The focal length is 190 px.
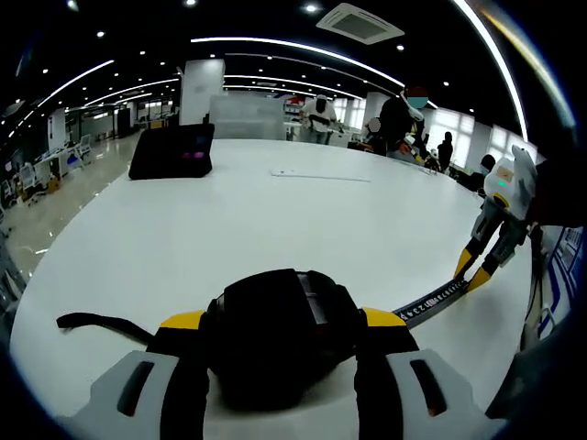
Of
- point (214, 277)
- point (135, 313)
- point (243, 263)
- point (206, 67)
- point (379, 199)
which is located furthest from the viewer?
point (206, 67)

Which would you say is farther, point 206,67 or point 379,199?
point 206,67

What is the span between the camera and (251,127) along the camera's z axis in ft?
3.446

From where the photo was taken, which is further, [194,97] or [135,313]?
[194,97]

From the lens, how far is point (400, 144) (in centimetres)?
121.7

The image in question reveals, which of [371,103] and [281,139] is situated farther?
[371,103]

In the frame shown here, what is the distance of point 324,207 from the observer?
0.361 metres

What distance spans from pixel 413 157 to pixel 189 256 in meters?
1.631

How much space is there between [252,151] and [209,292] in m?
0.657

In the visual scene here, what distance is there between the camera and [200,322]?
0.082 metres

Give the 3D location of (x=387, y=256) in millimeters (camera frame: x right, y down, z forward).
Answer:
(143, 48, 252)

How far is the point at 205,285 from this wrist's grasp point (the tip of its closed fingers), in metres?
0.106

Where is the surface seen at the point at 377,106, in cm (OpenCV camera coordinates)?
(305.8, -401.6, 528.6)

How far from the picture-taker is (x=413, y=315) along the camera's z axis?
0.152 metres

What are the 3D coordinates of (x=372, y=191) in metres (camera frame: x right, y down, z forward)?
(0.233, -0.089, 0.497)

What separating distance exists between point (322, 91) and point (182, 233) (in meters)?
7.226

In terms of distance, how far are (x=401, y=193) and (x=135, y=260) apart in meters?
0.654

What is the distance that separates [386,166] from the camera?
91.1 centimetres

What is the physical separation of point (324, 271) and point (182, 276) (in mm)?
159

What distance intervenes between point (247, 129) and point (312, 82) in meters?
6.155

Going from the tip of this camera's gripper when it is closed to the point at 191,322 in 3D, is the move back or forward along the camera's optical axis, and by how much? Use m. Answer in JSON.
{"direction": "back", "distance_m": 0.034}

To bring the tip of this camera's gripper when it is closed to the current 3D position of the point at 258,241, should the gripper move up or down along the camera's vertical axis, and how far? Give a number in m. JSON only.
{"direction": "up", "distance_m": 0.035}

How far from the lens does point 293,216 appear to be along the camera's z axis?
31.5 cm

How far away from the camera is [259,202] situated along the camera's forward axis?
34.4cm

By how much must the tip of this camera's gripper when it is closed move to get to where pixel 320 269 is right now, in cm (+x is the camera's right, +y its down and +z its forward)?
(3.3, -0.4, 10.2)

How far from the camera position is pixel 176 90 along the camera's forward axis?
372.2 centimetres

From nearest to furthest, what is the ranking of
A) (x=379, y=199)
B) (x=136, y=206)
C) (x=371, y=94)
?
(x=136, y=206), (x=379, y=199), (x=371, y=94)
